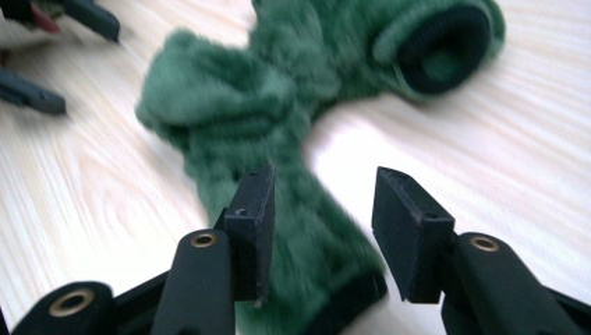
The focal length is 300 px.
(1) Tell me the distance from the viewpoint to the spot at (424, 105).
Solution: 0.184 m
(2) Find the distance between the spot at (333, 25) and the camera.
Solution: 0.169 m
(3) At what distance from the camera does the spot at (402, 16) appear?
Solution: 0.151 m
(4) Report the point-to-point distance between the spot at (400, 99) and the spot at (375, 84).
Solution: 0.020 m
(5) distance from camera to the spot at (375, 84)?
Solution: 0.182 m
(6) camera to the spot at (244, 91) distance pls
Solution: 0.164 m
